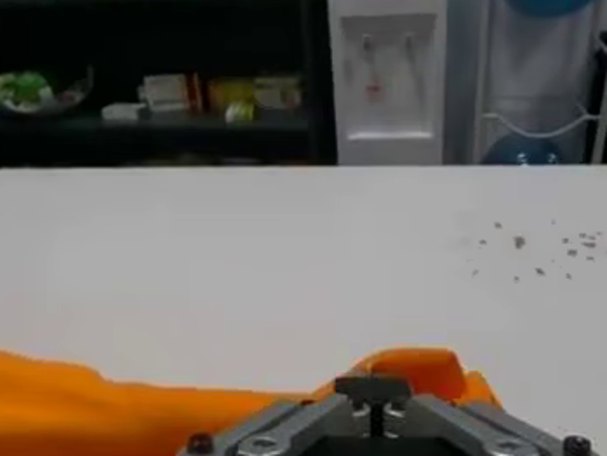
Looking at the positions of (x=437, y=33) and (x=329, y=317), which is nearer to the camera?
(x=329, y=317)

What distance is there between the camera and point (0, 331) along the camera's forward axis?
0.427 metres

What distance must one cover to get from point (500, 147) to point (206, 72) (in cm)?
100.0

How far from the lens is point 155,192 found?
0.610m

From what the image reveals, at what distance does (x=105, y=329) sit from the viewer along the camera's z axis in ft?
1.366

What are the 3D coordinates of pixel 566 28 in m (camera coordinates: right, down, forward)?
(0.787, -0.595, 1.690)

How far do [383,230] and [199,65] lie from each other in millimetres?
1633

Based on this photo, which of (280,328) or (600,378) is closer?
(600,378)

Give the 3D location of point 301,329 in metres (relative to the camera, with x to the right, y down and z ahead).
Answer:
(-0.001, 0.070, 0.395)

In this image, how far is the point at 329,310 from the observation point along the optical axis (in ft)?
1.342

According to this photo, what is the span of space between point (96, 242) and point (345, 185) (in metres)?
0.240

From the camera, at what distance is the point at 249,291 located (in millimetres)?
440

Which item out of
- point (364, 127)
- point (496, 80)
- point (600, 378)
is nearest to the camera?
point (600, 378)

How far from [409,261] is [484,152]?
140.8cm

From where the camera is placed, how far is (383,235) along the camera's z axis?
0.491 metres

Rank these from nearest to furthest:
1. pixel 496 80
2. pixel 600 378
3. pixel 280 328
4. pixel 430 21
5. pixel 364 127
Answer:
pixel 600 378, pixel 280 328, pixel 430 21, pixel 364 127, pixel 496 80

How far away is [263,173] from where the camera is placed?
0.626 metres

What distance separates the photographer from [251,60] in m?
1.939

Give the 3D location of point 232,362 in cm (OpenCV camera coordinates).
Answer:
(-4.5, 8.7, 37.3)

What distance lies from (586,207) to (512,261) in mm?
118

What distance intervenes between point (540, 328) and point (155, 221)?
0.354 m

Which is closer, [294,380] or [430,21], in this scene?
[294,380]

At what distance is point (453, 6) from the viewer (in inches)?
67.73
